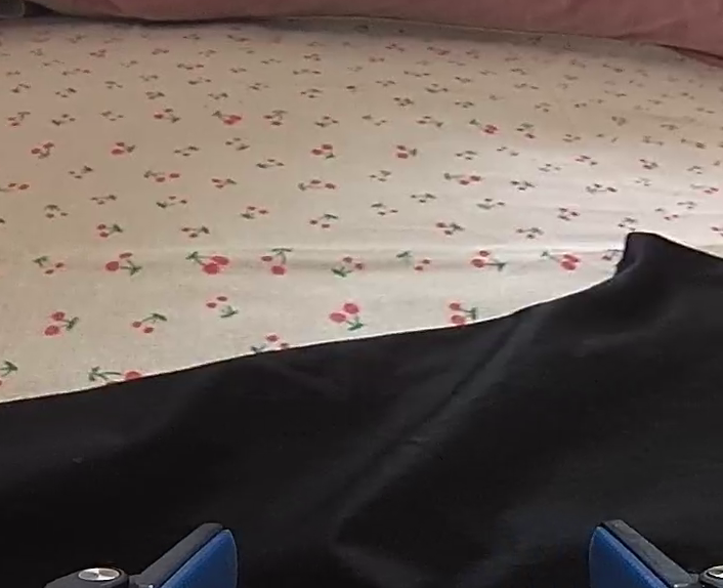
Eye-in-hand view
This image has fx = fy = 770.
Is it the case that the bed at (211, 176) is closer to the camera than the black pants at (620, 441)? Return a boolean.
False
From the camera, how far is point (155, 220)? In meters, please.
It's 0.346 m away.
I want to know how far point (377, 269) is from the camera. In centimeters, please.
33.0 cm.
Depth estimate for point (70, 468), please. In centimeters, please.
Point (70, 468) sits about 18.8 cm away.
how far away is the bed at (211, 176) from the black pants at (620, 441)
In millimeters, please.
Best guess: 248 mm.
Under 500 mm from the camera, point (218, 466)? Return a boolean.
True
